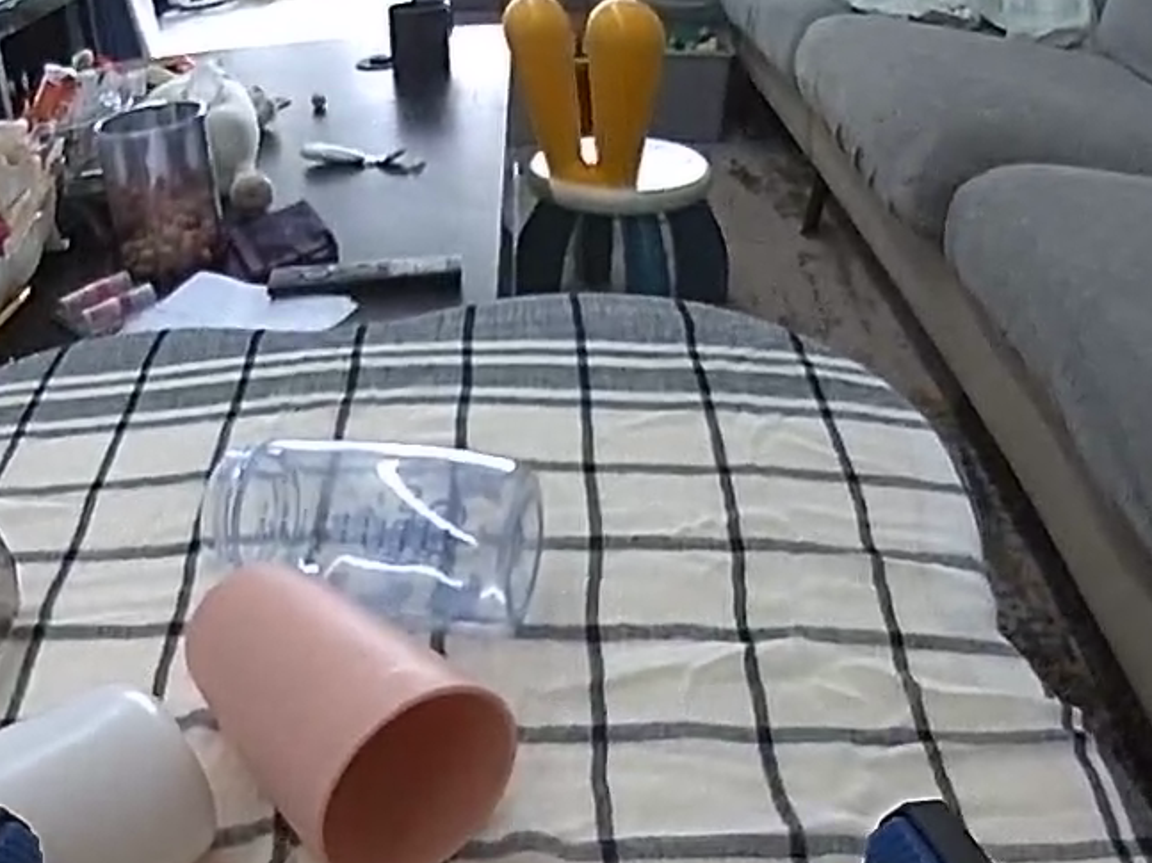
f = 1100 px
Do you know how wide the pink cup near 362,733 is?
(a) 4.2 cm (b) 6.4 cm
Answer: b
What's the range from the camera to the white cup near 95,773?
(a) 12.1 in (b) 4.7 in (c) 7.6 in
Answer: a
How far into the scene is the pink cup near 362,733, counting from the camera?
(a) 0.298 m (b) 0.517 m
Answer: a
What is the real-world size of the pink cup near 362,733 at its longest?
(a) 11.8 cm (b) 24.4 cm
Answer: a
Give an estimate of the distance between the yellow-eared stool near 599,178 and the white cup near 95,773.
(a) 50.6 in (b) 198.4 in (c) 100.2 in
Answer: a
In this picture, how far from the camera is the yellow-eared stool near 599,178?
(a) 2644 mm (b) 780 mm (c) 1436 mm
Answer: c
